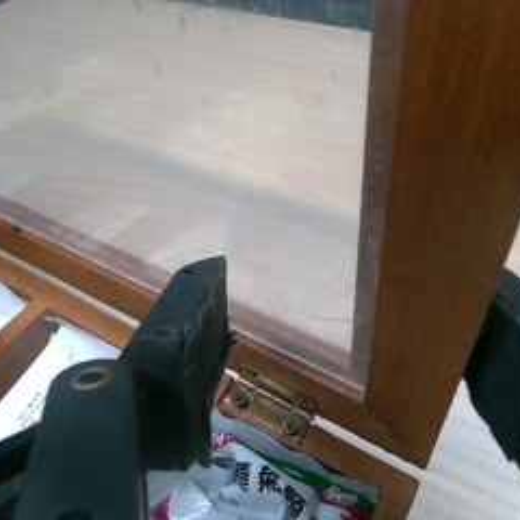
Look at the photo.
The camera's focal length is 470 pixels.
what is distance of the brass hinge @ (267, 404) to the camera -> I'd say 0.13 m.
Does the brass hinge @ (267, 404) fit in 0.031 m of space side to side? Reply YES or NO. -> YES
